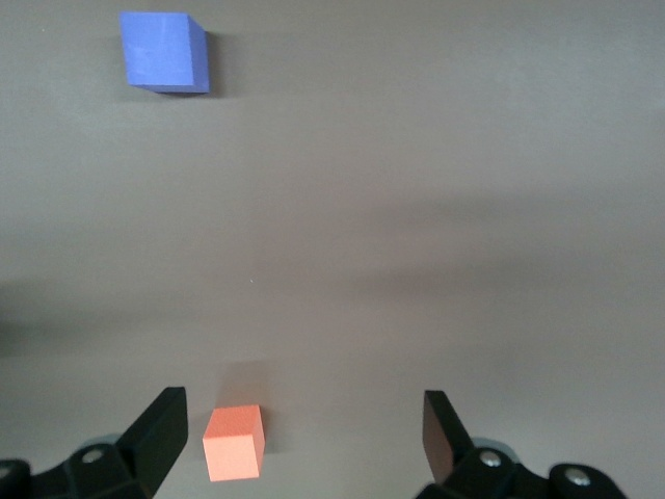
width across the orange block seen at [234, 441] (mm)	76
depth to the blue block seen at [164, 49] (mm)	360
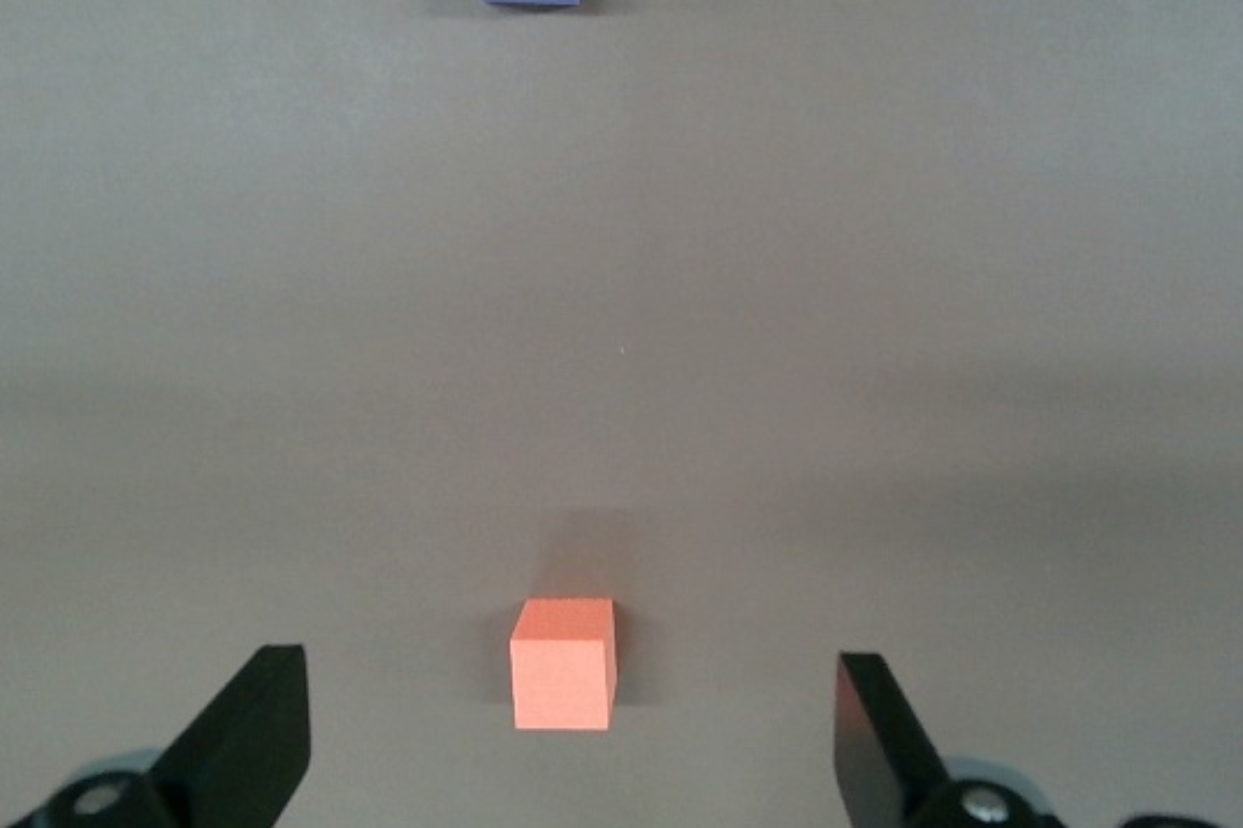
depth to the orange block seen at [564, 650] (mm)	567
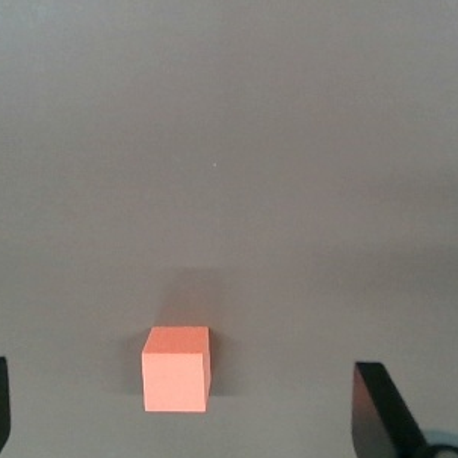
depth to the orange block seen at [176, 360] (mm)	568
